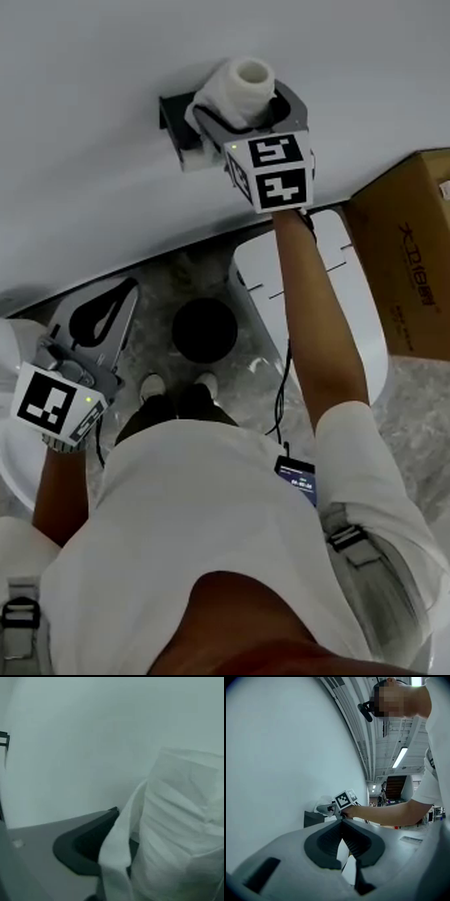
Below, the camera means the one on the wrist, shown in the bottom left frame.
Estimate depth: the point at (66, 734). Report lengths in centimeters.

26.0

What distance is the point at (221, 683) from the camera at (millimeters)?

67

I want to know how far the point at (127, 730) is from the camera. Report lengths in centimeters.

16.0

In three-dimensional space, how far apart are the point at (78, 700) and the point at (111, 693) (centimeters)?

9.6

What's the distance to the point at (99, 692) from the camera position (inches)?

7.6

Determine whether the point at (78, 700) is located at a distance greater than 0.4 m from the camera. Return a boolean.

false

